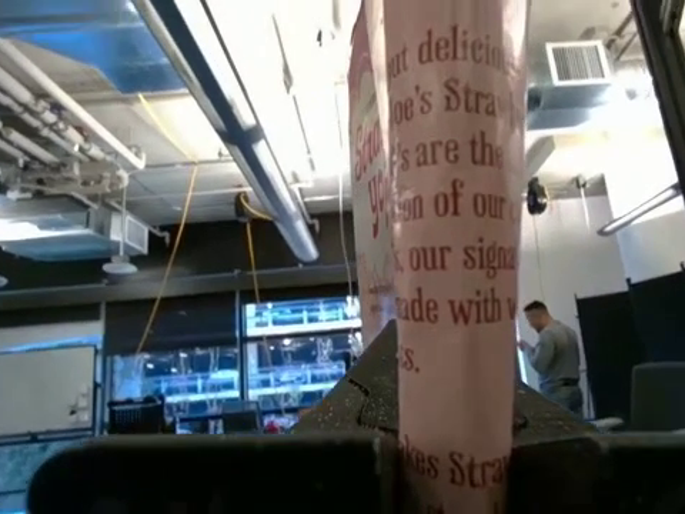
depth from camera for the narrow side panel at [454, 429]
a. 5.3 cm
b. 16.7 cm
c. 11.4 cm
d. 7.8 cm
a
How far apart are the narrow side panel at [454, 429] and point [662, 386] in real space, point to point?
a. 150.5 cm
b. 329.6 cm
b
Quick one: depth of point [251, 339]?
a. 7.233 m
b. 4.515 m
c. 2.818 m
b
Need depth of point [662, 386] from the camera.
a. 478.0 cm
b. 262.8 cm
b
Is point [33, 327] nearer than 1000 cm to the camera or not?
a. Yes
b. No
a
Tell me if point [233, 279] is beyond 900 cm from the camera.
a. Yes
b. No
b
